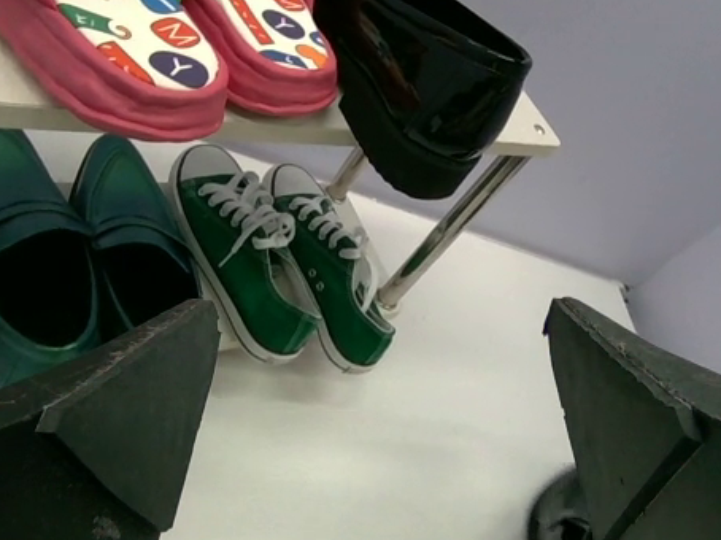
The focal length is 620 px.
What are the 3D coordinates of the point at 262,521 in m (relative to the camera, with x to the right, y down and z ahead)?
(-0.087, 0.227, 0.577)

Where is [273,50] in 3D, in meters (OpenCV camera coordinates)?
(-0.047, -0.120, 0.336)

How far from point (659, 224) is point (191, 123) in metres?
0.907

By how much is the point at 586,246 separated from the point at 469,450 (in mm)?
472

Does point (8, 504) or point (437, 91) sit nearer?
point (8, 504)

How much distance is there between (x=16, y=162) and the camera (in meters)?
0.538

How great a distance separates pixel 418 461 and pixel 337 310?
0.204 meters

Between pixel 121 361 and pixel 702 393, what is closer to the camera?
pixel 702 393

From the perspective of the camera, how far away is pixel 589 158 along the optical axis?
0.877m

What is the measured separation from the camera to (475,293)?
2.980 ft

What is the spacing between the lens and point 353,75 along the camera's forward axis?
386mm

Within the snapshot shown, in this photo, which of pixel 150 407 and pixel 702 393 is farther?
pixel 150 407

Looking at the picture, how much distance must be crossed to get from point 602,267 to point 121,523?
1.088 metres

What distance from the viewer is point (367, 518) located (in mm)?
626

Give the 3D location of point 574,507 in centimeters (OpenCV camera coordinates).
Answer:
(24.8, 27.5, 71.1)

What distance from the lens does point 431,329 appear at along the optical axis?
0.820 m

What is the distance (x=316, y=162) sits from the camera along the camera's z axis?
0.865 metres

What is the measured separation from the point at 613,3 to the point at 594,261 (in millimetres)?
499

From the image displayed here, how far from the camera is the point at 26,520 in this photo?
0.081 m

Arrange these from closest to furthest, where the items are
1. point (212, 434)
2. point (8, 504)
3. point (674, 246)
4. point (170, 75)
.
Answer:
point (8, 504) → point (170, 75) → point (212, 434) → point (674, 246)

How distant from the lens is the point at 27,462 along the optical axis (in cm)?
8.1

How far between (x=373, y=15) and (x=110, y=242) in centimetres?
27.7

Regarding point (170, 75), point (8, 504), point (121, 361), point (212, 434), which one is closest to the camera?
point (8, 504)
